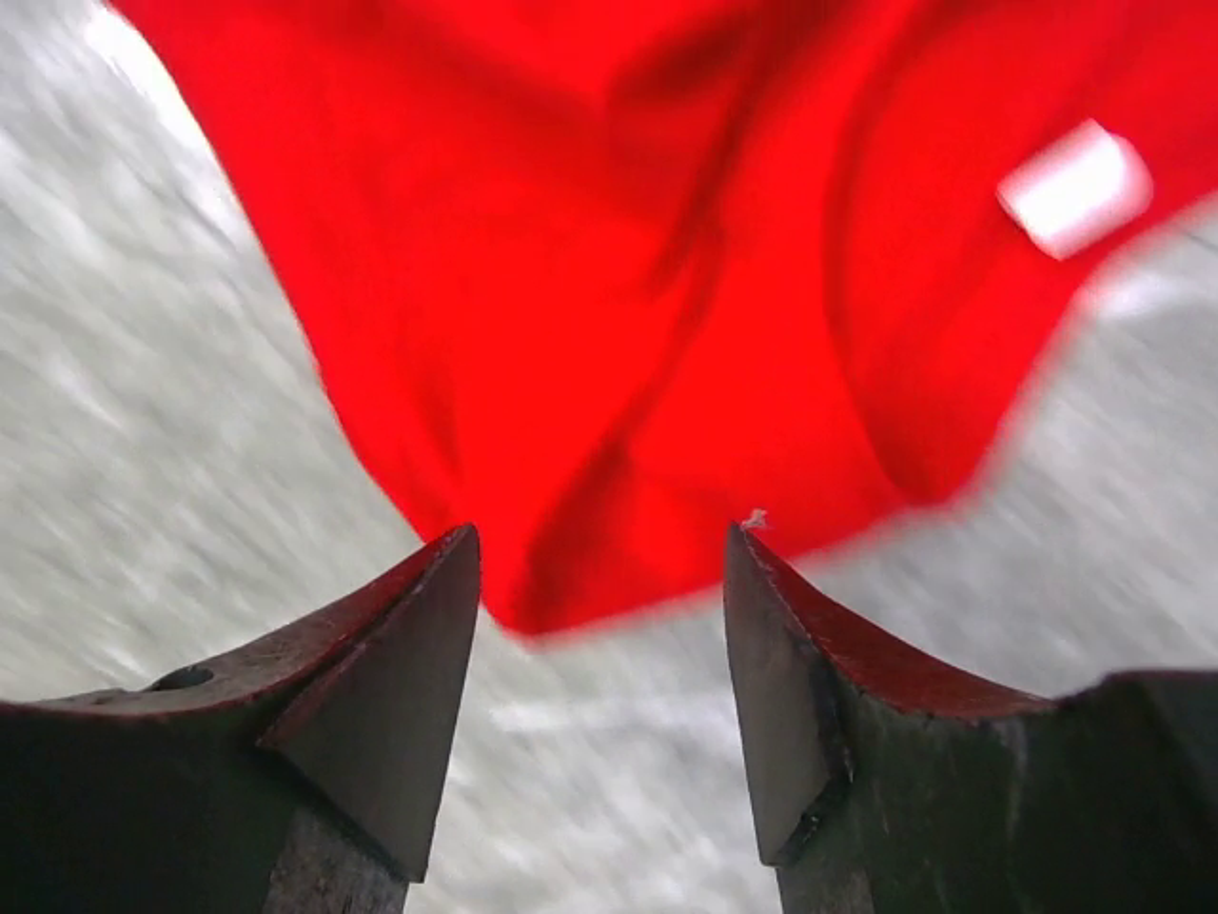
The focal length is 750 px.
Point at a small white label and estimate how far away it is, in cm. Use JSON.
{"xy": [1089, 185], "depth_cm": 18.6}
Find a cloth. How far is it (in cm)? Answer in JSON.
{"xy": [644, 275], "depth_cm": 20.1}
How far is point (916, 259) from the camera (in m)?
0.195
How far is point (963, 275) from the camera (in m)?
0.194
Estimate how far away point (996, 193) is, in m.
0.189
